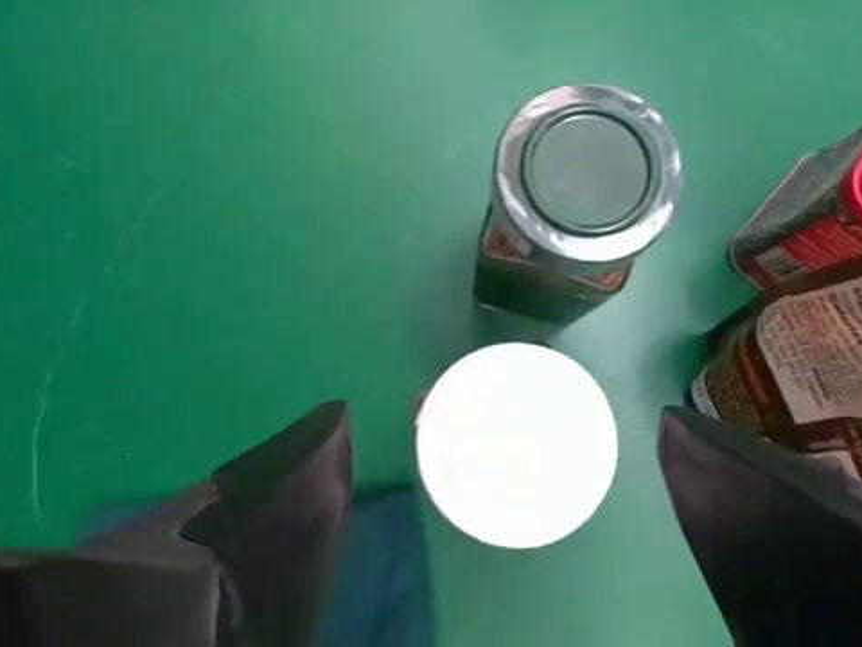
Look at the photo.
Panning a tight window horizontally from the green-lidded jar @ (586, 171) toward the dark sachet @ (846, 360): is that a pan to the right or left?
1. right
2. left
1
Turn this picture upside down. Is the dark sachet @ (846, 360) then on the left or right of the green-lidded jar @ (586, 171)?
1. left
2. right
1
